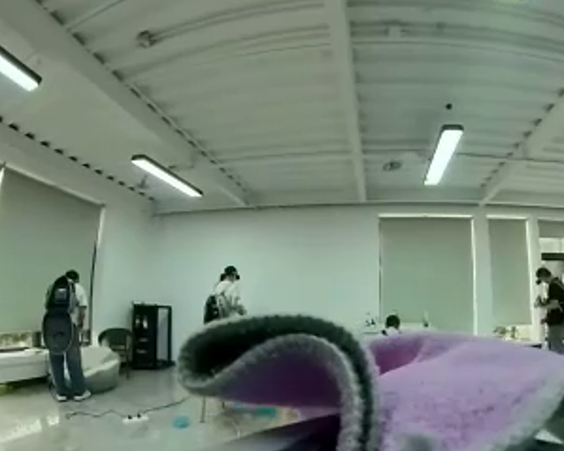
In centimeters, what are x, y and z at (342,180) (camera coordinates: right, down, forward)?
(85.1, -67.2, 411.2)

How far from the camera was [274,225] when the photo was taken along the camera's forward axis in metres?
4.710

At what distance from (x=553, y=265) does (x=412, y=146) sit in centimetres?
326.3

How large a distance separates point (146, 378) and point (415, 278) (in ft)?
14.015

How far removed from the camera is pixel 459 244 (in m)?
3.864

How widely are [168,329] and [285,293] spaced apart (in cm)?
214.5

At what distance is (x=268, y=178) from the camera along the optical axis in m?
4.246

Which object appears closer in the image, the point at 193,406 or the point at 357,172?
the point at 193,406

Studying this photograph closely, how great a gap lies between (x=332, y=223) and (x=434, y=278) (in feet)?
5.960

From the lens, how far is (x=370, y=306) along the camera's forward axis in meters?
3.979

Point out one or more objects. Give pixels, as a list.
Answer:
- cloth (464, 404)

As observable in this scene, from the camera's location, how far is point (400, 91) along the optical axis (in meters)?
2.259

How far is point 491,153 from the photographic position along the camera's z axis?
282.2 centimetres

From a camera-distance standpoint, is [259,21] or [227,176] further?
[227,176]

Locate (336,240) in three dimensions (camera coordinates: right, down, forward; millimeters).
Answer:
(834, 223, 4380)

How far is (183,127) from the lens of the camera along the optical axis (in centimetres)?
312.7

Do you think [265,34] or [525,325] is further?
[525,325]

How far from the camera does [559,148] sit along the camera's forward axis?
2330 millimetres
